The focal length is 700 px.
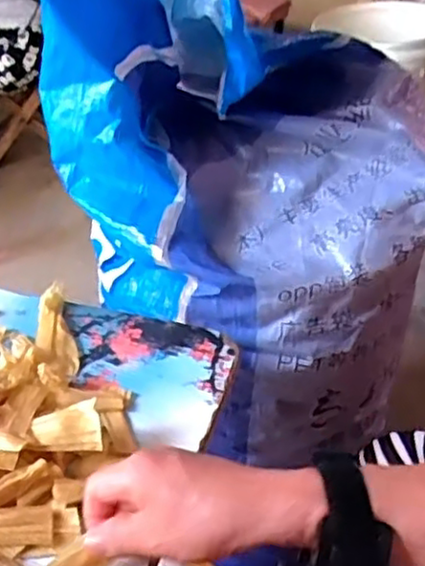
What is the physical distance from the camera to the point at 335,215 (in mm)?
658

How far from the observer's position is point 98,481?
0.391 metres

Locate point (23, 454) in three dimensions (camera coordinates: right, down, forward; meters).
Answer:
(-0.123, 0.112, 0.437)

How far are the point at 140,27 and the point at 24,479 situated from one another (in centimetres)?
41.0

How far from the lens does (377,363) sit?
0.704m

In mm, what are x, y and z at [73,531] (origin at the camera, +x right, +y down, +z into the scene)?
(-87, 156, 421)

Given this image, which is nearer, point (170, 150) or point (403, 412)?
point (170, 150)

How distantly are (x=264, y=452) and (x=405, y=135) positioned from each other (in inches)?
13.39

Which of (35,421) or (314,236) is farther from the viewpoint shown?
(314,236)

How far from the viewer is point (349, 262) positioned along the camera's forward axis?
0.627 m

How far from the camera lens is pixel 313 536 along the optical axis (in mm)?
355

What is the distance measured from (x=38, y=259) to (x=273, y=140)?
84.5cm

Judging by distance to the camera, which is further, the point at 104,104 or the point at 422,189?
the point at 422,189

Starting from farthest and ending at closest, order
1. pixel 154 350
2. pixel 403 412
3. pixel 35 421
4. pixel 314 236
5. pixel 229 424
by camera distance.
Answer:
pixel 403 412, pixel 229 424, pixel 314 236, pixel 154 350, pixel 35 421

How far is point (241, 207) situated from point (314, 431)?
0.802 ft

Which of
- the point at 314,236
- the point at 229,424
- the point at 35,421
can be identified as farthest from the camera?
the point at 229,424

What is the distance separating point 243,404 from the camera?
0.706 m

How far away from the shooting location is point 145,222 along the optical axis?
62.7 cm

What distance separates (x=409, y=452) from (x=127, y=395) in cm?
25.0

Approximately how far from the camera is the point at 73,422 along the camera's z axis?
1.486ft

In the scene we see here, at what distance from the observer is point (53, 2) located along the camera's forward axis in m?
0.542

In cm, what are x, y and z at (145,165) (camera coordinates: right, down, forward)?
(-6.0, -10.2, 61.7)

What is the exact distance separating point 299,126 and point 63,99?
0.723 feet
